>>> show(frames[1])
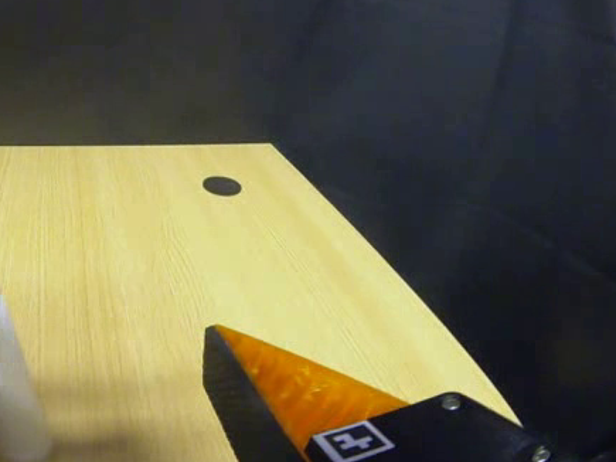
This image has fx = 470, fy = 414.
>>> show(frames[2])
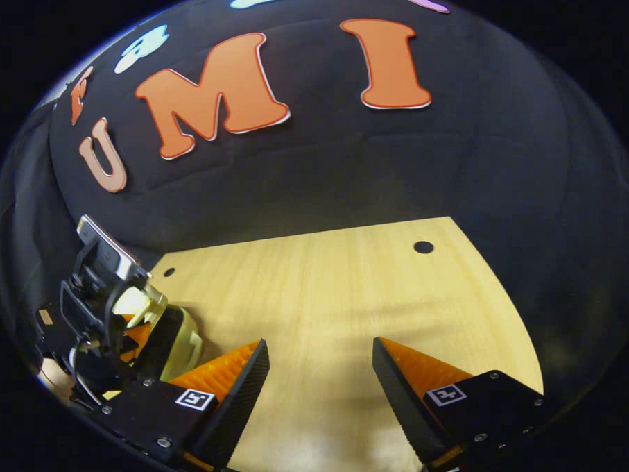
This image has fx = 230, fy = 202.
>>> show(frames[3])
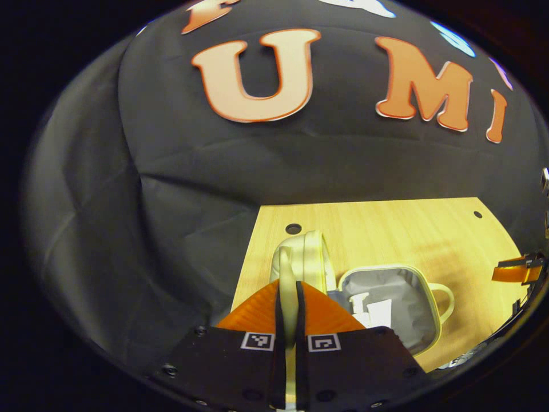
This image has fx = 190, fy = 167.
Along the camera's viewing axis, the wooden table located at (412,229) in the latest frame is 47.9 cm out.
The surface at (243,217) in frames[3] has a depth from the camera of 70.0 cm.
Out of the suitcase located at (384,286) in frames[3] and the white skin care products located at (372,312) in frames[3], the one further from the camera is the suitcase.
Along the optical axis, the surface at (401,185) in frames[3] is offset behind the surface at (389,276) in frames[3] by 18.5 cm.
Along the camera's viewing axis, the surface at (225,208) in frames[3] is 67.0 cm out.
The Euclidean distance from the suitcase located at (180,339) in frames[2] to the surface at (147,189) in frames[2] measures 52.3 cm.
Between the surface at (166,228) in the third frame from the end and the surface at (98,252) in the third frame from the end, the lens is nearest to the surface at (98,252) in the third frame from the end.
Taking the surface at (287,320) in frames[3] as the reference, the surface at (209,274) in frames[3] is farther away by 65.9 cm.
